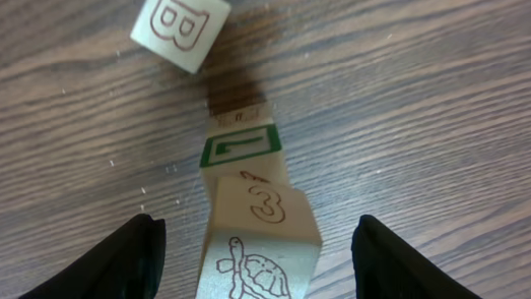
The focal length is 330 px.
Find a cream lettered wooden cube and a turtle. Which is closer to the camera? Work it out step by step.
Cream lettered wooden cube: pixel (183, 14), depth ≈ 12.5 cm
Turtle: pixel (260, 280), depth ≈ 8.7 cm
Comparison: 8.7 < 12.5
Closer to the camera: turtle
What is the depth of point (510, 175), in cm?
18.4
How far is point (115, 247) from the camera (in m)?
0.072
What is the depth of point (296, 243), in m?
0.085
